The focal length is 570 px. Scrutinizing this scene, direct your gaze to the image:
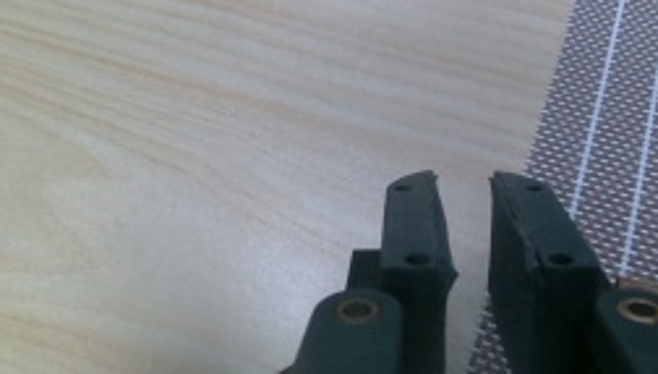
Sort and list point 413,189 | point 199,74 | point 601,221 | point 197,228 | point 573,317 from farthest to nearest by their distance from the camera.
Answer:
point 199,74
point 197,228
point 601,221
point 413,189
point 573,317

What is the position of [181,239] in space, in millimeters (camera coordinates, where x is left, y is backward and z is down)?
(33, -135, 12)

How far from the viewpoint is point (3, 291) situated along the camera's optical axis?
137mm

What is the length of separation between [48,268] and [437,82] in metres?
0.101

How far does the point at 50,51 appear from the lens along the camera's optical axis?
17.4 centimetres

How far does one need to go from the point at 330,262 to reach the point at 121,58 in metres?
0.089

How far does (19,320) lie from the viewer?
0.133 metres

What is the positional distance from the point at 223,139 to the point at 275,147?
1.4 centimetres

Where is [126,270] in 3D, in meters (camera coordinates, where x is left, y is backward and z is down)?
(0.044, -0.134, 0.019)

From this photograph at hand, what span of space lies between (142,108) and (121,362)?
6.6 centimetres

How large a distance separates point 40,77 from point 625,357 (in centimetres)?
16.5

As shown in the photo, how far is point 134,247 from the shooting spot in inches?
5.36

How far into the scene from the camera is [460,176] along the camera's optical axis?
129 millimetres

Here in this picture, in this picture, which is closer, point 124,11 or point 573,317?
point 573,317

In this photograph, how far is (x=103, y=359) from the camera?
12.4 cm

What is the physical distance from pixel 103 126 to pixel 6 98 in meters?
0.032

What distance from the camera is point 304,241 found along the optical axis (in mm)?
128

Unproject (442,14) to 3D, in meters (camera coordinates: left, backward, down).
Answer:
(-0.032, -0.154, -0.048)

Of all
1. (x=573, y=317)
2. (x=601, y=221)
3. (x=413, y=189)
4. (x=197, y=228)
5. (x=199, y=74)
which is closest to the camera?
(x=573, y=317)

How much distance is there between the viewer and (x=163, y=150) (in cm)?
14.9

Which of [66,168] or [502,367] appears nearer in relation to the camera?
[502,367]

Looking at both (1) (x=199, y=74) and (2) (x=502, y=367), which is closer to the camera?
(2) (x=502, y=367)

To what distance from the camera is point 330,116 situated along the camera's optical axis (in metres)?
0.144
